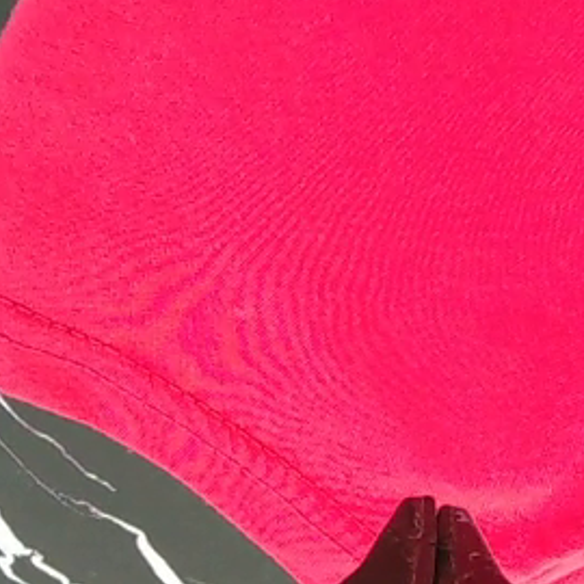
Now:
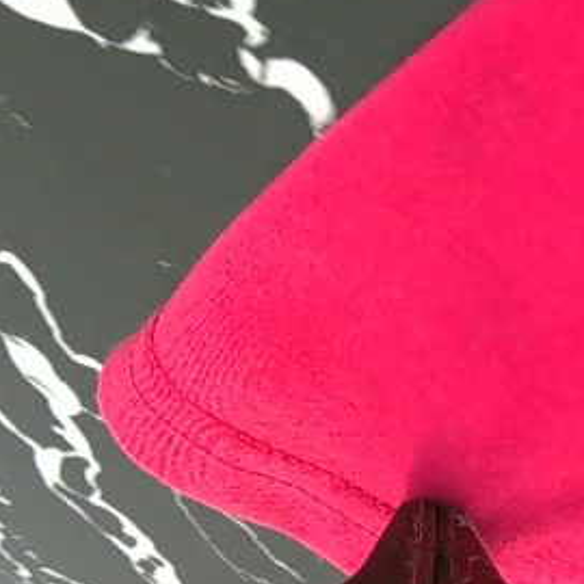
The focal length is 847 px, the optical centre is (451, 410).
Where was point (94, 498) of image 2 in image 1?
out of view
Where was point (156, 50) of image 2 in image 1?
out of view
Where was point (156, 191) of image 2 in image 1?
out of view
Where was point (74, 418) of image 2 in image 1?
out of view
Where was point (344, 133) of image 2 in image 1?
out of view
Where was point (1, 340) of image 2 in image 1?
out of view
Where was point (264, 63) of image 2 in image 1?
out of view
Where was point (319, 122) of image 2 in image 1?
out of view
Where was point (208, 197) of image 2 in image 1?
out of view
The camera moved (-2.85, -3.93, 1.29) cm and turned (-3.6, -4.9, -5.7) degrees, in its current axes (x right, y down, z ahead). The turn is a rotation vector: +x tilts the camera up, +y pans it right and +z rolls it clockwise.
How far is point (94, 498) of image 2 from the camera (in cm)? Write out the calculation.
Same point in image 1: out of view, so can't triangulate
Estimated depth: about 20.6 cm
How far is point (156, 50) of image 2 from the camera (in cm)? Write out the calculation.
Same point in image 1: out of view, so can't triangulate
Estimated depth: about 11.0 cm
